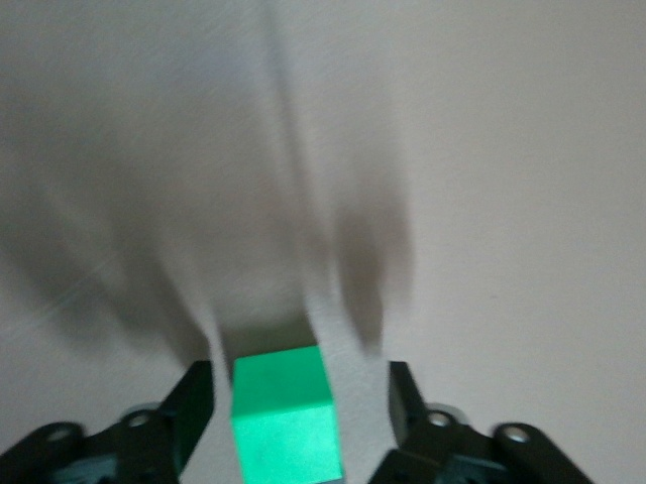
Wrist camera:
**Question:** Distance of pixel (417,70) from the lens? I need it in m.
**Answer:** It's 0.135 m away.

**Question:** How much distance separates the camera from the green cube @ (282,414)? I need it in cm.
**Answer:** It's roughly 12.6 cm from the lens.

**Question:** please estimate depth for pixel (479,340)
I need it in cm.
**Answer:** Somewhere near 17.1 cm.

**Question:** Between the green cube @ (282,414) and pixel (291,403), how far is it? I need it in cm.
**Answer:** Roughly 0.5 cm.

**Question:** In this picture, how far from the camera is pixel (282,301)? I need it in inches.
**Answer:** It's about 6.0 in away.

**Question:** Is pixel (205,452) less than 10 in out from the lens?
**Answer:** yes

